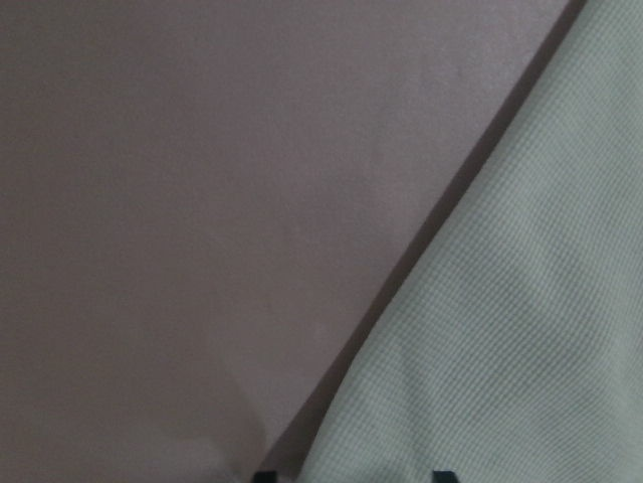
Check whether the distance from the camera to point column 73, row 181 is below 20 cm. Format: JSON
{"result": true}

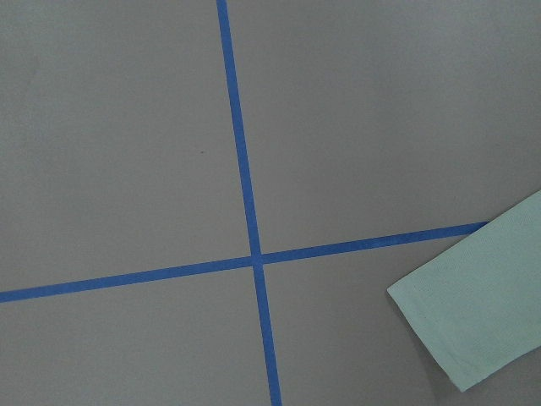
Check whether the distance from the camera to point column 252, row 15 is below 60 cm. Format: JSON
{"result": true}

